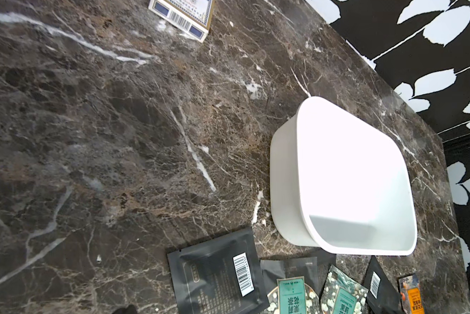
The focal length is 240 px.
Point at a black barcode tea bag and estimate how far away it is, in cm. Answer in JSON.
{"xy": [219, 286], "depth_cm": 21.6}
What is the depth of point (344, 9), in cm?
46.6
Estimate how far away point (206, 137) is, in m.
0.25
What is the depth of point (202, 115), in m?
0.25
